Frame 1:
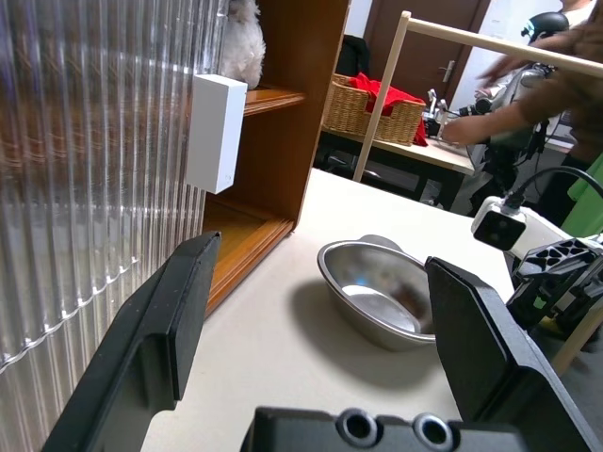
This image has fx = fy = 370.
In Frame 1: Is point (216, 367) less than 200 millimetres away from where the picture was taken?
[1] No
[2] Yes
1
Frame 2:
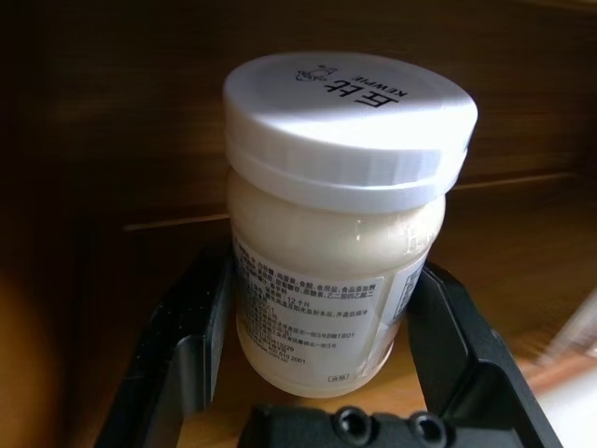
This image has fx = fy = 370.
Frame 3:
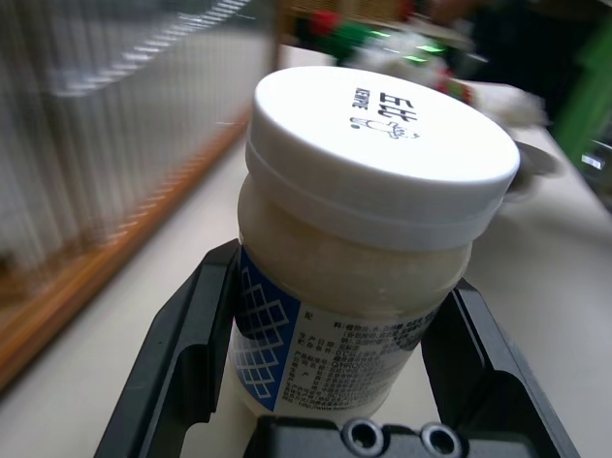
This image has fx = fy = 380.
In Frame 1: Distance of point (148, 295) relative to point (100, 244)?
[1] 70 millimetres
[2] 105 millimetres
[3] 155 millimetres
2
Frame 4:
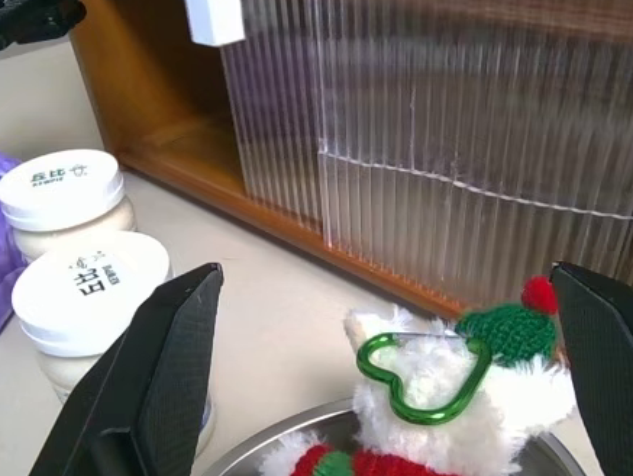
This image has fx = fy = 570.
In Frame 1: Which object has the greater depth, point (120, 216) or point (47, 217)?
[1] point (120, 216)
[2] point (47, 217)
1
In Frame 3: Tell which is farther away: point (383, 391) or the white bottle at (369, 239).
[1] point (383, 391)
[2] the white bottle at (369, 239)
1
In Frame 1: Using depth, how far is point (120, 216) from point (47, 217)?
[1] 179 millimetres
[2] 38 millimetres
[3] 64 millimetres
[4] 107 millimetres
2
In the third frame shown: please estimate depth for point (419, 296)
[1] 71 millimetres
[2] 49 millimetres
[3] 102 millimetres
1
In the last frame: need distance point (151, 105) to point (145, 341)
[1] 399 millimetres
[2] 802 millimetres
1
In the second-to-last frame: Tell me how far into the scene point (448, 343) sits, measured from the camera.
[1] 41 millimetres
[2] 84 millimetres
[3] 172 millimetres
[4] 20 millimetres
2
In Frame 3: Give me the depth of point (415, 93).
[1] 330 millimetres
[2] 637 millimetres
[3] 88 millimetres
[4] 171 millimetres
3
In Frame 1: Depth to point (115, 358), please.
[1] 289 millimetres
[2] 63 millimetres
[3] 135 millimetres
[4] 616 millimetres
2
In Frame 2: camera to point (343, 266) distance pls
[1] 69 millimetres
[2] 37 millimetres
1
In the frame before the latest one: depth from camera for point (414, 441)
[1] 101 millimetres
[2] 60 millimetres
2
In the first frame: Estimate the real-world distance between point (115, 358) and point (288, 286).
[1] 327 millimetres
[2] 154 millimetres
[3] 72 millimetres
1
